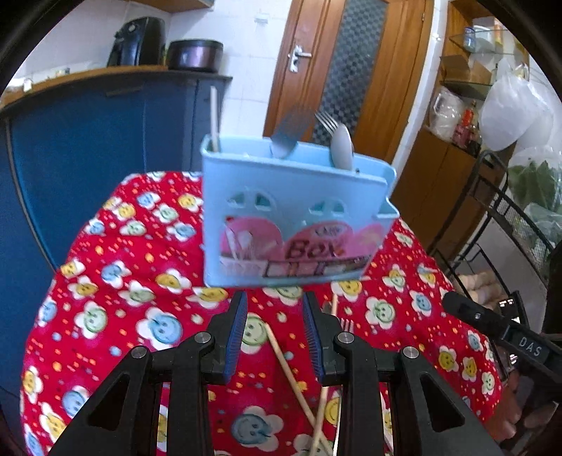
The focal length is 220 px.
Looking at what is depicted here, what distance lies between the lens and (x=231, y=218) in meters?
0.159

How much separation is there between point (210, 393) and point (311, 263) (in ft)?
0.483

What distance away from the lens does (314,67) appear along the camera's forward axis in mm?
939

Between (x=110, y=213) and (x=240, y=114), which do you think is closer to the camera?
(x=110, y=213)

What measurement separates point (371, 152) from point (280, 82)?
2.353ft

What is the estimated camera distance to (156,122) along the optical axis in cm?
60.5

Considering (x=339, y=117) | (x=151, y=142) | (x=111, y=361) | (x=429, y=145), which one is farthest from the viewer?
(x=339, y=117)

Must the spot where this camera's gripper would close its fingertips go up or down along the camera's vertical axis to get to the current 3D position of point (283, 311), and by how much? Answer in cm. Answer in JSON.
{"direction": "down", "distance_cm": 3.0}

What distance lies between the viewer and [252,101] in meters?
1.139

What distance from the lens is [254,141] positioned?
0.590 feet

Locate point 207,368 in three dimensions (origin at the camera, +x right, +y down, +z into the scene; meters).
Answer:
(-0.025, 0.046, 0.065)

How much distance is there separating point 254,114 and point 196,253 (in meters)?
1.241

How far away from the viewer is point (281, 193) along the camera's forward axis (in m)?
0.150

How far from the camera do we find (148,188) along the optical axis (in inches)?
12.88

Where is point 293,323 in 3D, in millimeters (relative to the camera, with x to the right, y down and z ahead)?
(15, 75, 186)

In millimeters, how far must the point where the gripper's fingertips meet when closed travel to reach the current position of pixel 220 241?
70

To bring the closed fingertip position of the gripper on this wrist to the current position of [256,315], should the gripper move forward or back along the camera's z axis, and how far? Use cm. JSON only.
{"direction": "forward", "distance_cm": 5.3}

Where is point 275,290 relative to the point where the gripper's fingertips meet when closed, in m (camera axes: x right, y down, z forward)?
(0.000, 0.013, 0.076)

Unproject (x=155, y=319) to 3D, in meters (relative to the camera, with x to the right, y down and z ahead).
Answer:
(-0.104, 0.068, 0.157)

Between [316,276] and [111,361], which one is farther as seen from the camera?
[316,276]

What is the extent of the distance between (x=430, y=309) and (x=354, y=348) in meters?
0.238

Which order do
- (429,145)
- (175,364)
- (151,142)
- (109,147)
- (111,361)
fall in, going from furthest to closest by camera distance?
(429,145) → (151,142) → (109,147) → (111,361) → (175,364)

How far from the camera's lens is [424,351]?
177 millimetres

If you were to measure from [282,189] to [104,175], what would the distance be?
59.3cm

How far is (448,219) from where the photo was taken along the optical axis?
0.397 meters

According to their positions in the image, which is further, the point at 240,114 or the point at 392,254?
the point at 240,114
